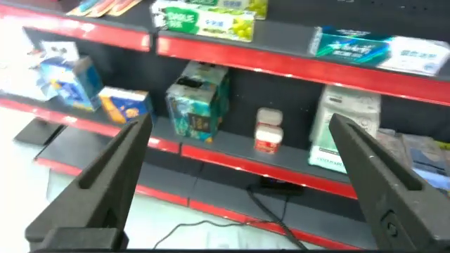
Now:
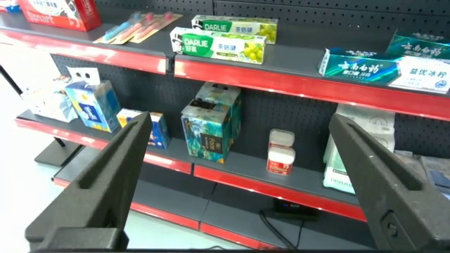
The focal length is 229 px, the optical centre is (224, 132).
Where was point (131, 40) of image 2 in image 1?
[109, 12]
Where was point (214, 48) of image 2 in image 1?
[200, 23]
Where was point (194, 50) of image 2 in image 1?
[179, 25]
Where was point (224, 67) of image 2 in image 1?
[211, 45]
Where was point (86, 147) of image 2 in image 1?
[68, 127]
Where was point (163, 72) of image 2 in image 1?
[146, 49]
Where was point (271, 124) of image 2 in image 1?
[259, 101]
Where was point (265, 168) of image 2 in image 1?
[252, 147]
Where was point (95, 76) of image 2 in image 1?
[73, 51]
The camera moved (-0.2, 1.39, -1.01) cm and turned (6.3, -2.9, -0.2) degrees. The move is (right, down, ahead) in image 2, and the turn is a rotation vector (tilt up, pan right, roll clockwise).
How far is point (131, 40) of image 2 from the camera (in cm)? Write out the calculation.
Match in image 1: (109, 12)
Lens distortion: small
Corrected for the turn = (109, 12) rotated by (-6.3, 2.9, 0.2) degrees = (129, 44)
Shift in y = 44 - 40 = 4 px, too small to triangulate
Estimated depth ~ 58.6 cm
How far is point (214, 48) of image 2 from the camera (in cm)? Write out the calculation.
Match in image 1: (200, 23)
Lens distortion: small
Corrected for the turn = (200, 23) rotated by (-6.3, 2.9, 0.2) degrees = (213, 53)
Shift in y = 53 - 48 = 5 px, too small to triangulate
Estimated depth ~ 50.6 cm
